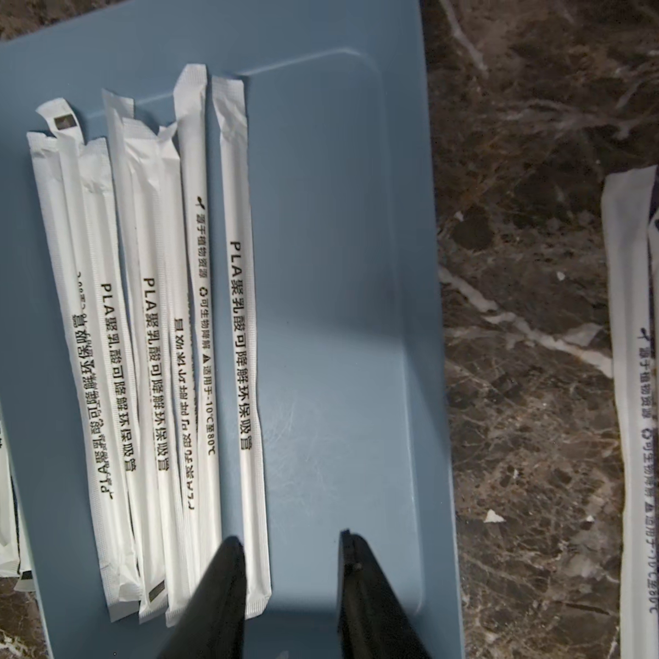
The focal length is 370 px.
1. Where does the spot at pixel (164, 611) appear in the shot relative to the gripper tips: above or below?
In the shot, the spot at pixel (164, 611) is below the gripper tips.
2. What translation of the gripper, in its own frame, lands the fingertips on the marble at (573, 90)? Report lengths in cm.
It's 10.9cm right, 10.4cm up and 10.6cm forward in the gripper's frame.
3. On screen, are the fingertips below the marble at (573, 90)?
Yes.
